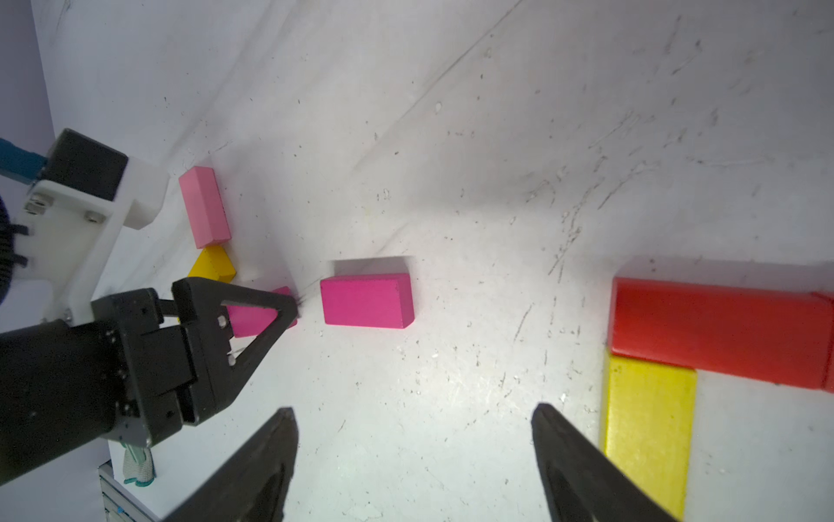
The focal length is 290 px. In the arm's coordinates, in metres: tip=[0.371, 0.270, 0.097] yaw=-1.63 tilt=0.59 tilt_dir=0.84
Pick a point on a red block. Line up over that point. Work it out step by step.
Red block: pixel (722, 331)
Going straight down, the gripper lands at: (479, 336)
Gap right in the picture ~ 0.095 m
Gap up in the picture ~ 0.024 m
Picture right, in the arm's axes = (cos(yaw), sin(yaw)) = (cos(-1.63), sin(-1.63)) = (-0.059, -0.998)
Picture up, in the arm's axes = (-sin(yaw), cos(yaw)) = (0.998, -0.059)
Move = gap right * picture right + gap up * picture up = 0.095 * (-0.059, -0.998) + 0.024 * (0.998, -0.059) = (0.018, -0.096) m
Target = tip + move = (0.371, 0.270) + (0.018, -0.096) = (0.389, 0.174) m
Length of the move = sqrt(0.018**2 + (-0.096)**2) = 0.098 m
Already lined up (within 0.02 m)? 0.098 >= 0.02, so no
